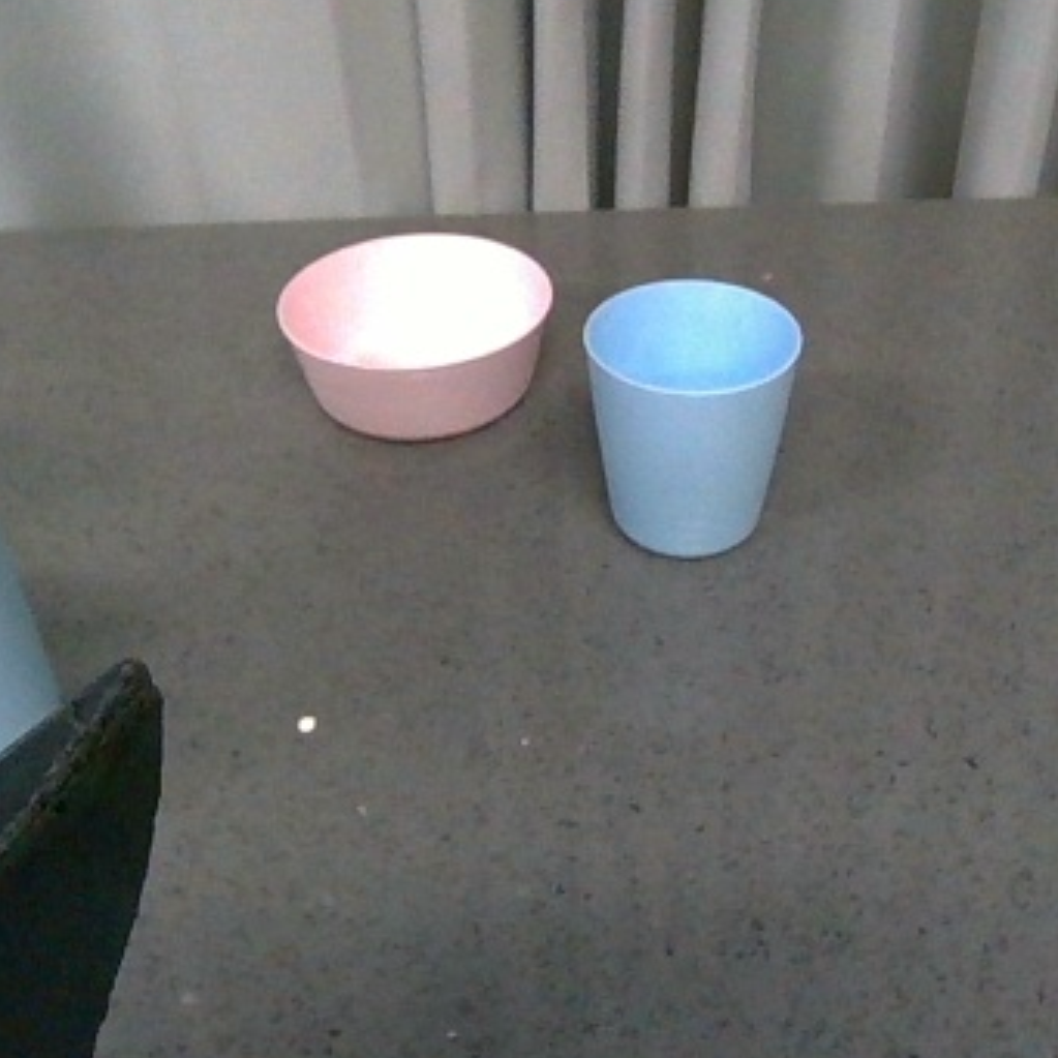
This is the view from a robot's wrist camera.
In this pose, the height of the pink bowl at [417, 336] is 4.2cm.
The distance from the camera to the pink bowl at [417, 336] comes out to 58.4cm.
